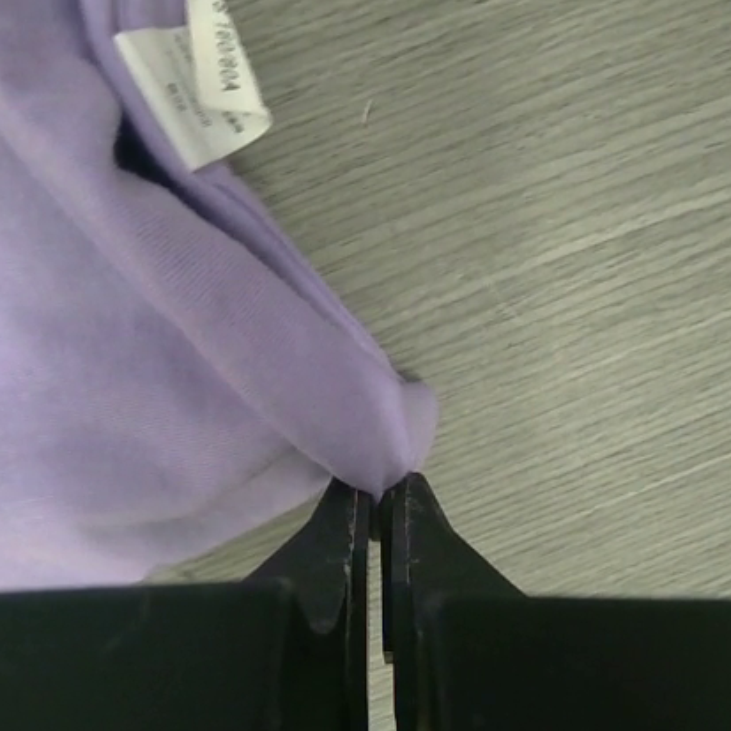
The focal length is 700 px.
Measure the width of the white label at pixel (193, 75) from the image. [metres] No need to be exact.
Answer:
Roughly 0.02 m.
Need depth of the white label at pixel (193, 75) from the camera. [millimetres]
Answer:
Roughly 142 mm.
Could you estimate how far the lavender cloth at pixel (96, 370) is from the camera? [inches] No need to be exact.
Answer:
Roughly 6 in.
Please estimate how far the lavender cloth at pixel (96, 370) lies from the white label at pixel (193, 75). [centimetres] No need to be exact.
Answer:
Roughly 7 cm.
